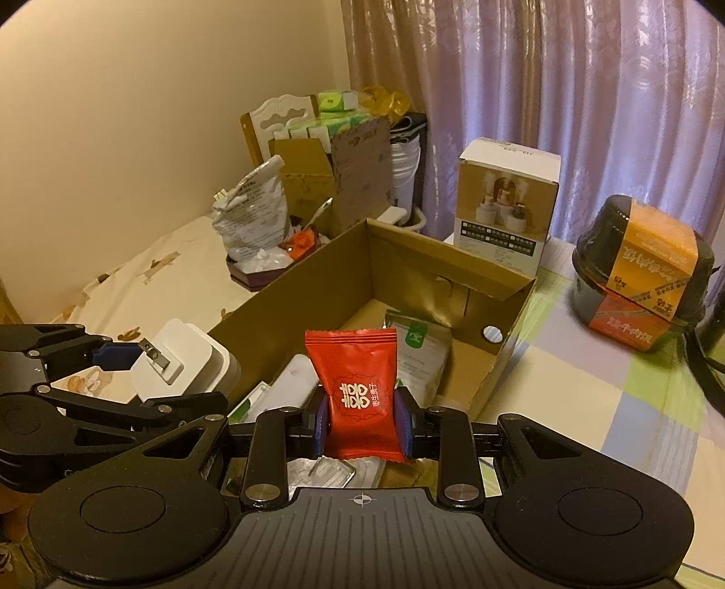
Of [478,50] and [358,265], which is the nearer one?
[358,265]

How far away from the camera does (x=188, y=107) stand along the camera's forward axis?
1.090 meters

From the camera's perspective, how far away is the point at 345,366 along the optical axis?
0.475ft

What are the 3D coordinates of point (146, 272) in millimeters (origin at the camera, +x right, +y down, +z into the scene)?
(-838, -163, 1125)

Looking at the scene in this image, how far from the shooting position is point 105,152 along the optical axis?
0.926 meters

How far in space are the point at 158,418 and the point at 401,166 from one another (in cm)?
140.4

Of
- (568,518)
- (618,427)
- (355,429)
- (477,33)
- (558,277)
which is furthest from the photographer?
(477,33)

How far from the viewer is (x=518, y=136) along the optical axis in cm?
111.4

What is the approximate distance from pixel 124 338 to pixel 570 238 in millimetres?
1743

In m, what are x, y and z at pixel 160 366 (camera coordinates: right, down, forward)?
(-0.117, 0.030, 0.172)

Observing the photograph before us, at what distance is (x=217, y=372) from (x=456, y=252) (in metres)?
0.253

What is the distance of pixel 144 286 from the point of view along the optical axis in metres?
1.061

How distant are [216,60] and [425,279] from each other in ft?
4.688

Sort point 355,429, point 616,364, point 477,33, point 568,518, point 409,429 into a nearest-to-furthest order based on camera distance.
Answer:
point 568,518 < point 409,429 < point 355,429 < point 616,364 < point 477,33

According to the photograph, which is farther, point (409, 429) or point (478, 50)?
point (478, 50)

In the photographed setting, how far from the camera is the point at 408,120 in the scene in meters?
1.244

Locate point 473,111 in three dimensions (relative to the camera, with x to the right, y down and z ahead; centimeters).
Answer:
(47.0, -85.6, 118.5)

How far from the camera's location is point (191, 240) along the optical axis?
124.6cm

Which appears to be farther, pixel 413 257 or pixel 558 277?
pixel 558 277

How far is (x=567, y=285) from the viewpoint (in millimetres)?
460

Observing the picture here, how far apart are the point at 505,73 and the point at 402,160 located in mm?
579

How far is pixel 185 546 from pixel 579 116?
4.760 feet

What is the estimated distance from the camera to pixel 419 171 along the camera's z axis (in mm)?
1513
